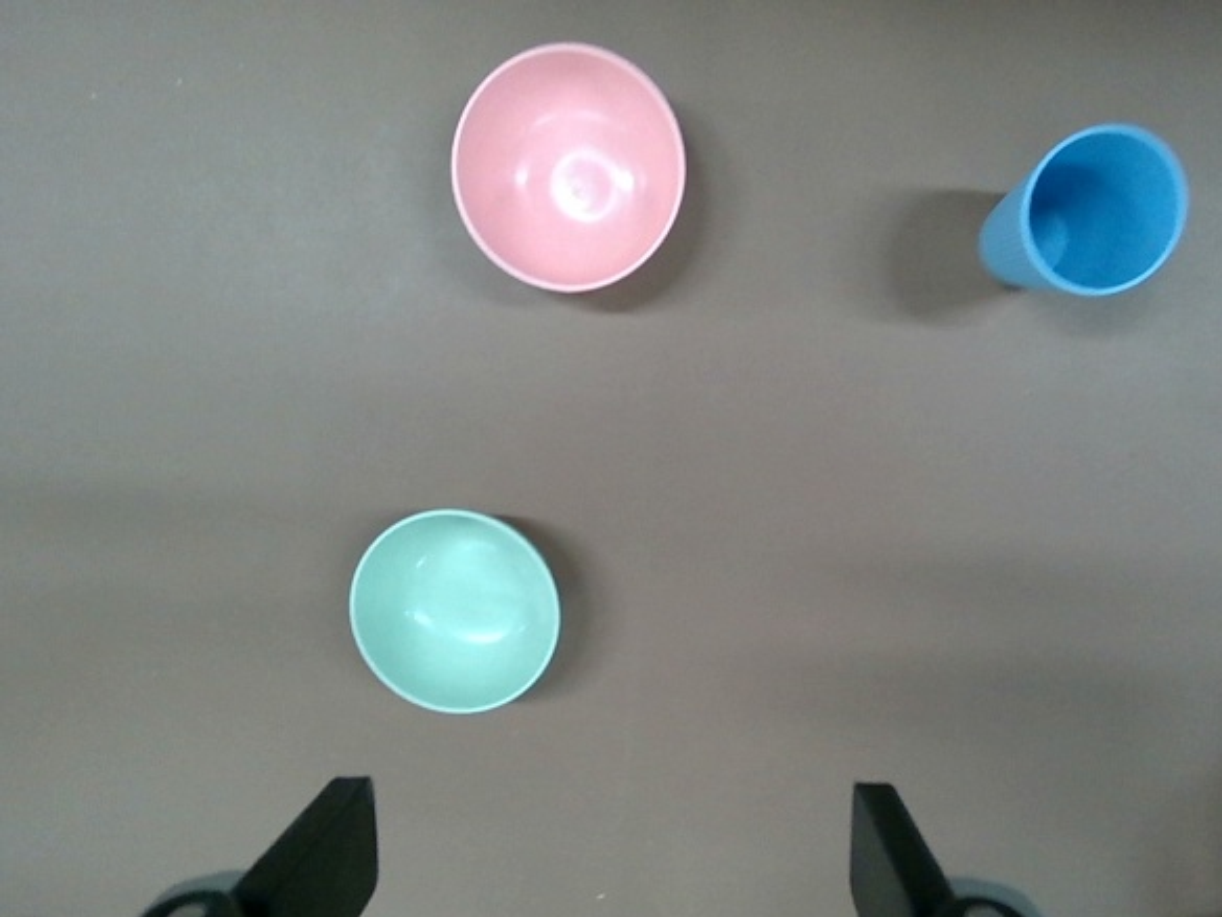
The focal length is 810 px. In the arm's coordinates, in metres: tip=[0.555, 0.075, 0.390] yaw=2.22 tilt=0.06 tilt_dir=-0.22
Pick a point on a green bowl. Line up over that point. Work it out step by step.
Green bowl: pixel (453, 597)
Going straight down, the gripper lands at: (677, 505)
Offset right in the picture ≈ -0.158 m
Offset up in the picture ≈ -0.063 m
Picture right, in the arm's axes = (cos(yaw), sin(yaw)) = (cos(2.22), sin(2.22)) = (-0.605, 0.797)
Picture up, in the arm's axes = (-sin(yaw), cos(yaw)) = (-0.797, -0.605)
Move = offset right × picture right + offset up × picture up = -0.158 × (-0.605, 0.797) + (-0.063) × (-0.797, -0.605) = (0.146, -0.088) m
Goal = tip + move = (0.555, 0.075) + (0.146, -0.088) = (0.701, -0.013) m
Length of the move = √(0.146² + (-0.088)²) = 0.170 m
Lined up to begin with (within 0.02 m)? 0.170 ≥ 0.02, so no
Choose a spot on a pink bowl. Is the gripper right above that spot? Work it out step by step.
Pink bowl: pixel (570, 145)
Going straight down, the gripper lands at: (677, 505)
Offset right in the picture ≈ -0.062 m
Offset up in the picture ≈ 0.231 m
Picture right, in the arm's axes = (cos(yaw), sin(yaw)) = (cos(2.22), sin(2.22)) = (-0.605, 0.797)
Picture up, in the arm's axes = (-sin(yaw), cos(yaw)) = (-0.797, -0.605)
Move = offset right × picture right + offset up × picture up = -0.062 × (-0.605, 0.797) + 0.231 × (-0.797, -0.605) = (-0.147, -0.189) m
Goal = tip + move = (0.555, 0.075) + (-0.147, -0.189) = (0.408, -0.114) m
Length of the move = √((-0.147)² + (-0.189)²) = 0.239 m
Lined up (within 0.02 m)? 0.239 ≥ 0.02, so no
